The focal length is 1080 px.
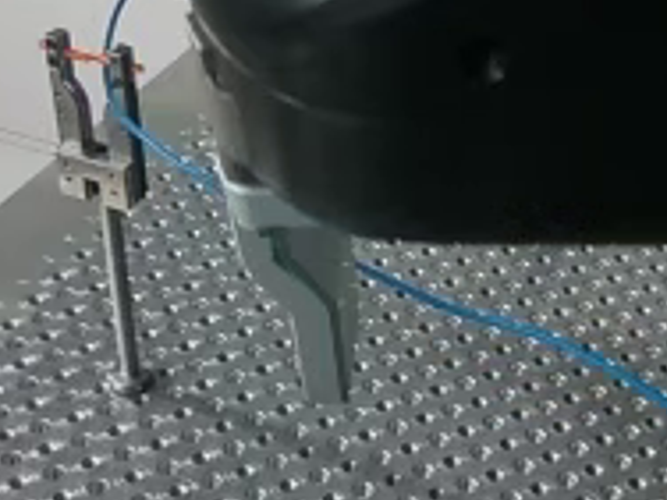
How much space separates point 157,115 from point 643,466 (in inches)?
14.91

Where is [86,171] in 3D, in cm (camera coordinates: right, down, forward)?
(-9.2, -2.9, 42.5)

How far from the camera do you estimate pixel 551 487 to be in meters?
0.456

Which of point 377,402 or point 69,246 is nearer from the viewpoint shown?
point 377,402

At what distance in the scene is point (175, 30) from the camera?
65.02 inches

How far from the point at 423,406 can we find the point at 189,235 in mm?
173

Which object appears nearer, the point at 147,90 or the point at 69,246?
the point at 69,246

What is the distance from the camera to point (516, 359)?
52.0cm

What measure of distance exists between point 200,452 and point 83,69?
4.599 feet

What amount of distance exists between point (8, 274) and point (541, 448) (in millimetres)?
279

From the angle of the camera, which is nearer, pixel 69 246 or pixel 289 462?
pixel 289 462

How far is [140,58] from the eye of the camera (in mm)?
1714

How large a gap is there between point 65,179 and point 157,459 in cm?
12.4

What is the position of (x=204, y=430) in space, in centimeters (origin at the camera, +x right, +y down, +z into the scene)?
(-5.7, 8.0, 47.9)

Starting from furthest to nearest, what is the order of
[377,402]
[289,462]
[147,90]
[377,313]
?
[147,90]
[377,313]
[377,402]
[289,462]

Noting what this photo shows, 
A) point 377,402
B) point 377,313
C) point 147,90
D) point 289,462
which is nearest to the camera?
point 289,462

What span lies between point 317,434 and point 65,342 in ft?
0.430

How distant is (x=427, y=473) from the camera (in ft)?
1.527

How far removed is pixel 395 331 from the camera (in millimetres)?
536

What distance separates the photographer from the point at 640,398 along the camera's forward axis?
1.645 ft

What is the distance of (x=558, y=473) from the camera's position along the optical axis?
46.2cm

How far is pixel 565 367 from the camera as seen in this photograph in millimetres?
518

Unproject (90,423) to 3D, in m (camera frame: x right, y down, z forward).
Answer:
(-0.105, 0.076, 0.482)
